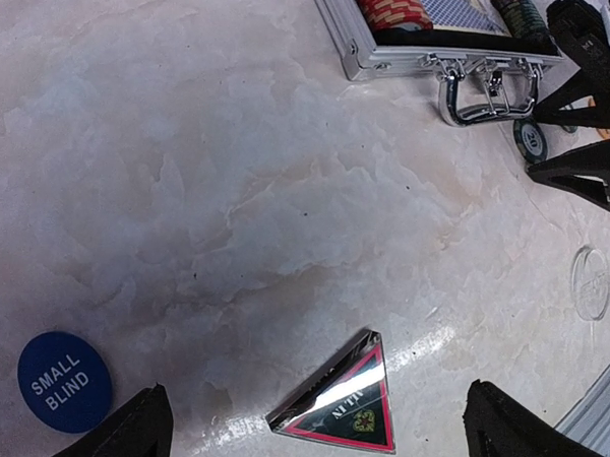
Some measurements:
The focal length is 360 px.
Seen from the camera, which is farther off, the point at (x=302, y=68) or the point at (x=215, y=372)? The point at (x=302, y=68)
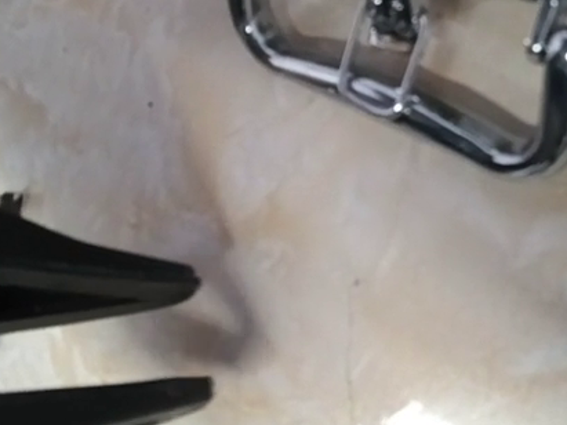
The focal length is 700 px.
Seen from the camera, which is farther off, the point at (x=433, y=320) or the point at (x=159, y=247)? The point at (x=159, y=247)
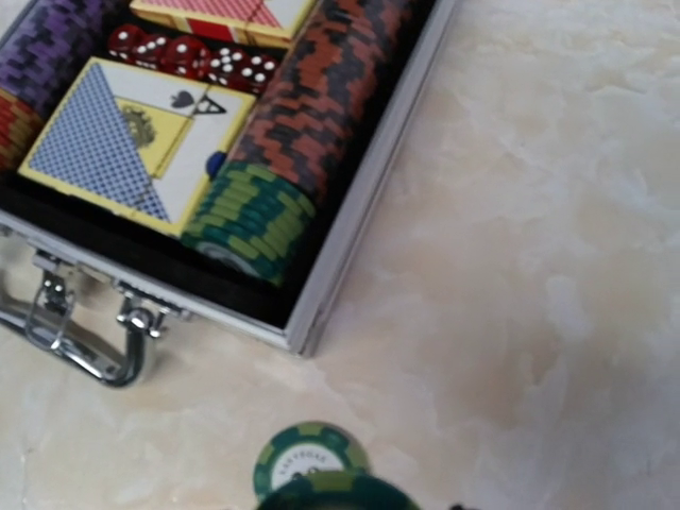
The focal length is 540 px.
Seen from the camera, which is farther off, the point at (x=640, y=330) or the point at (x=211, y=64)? The point at (x=211, y=64)
